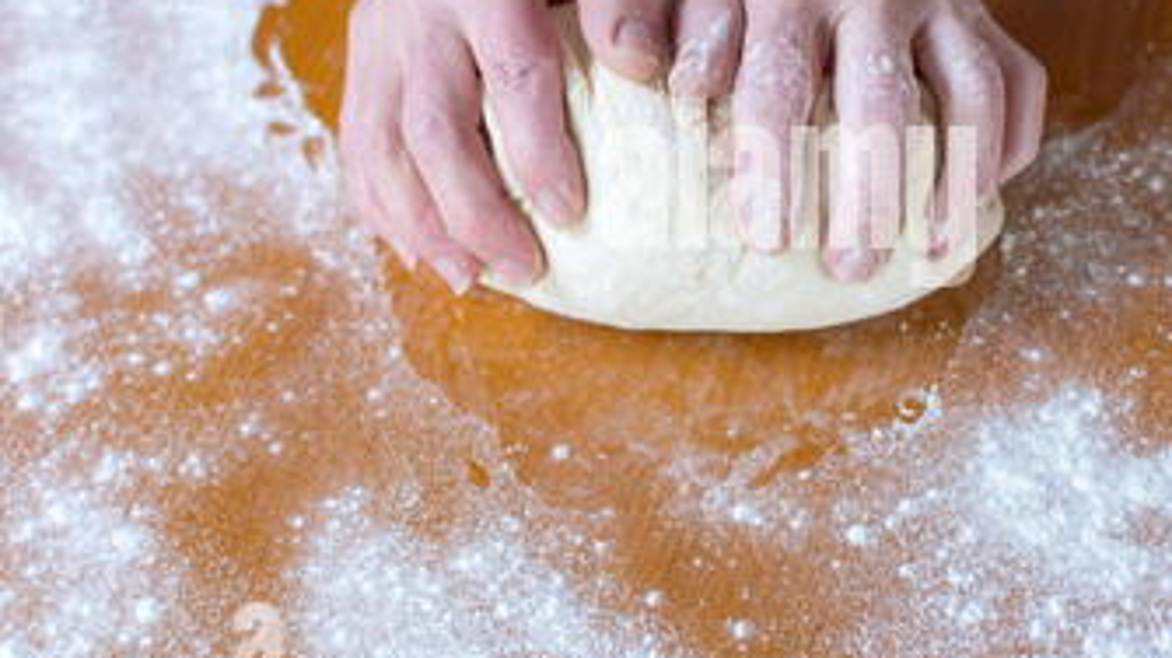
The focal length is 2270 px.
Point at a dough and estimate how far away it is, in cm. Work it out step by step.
Location: (694, 225)
Endpoints: (495, 152), (953, 281)
Span in the image = sqrt((953 - 495)**2 + (281 - 152)**2) = 476 px
Physical span ~ 17.5 cm
Depth = focal length * physical span / span in the image = 2270 * 17.5 / 476 = 83.5 cm
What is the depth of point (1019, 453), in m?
0.855
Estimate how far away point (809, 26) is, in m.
0.824
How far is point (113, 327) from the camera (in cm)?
89.1
